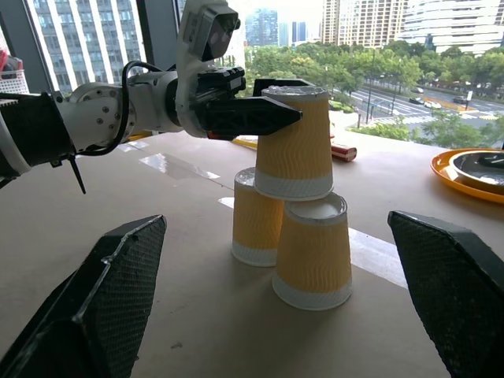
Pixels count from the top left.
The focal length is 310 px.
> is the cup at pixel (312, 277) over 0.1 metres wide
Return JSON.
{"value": false}
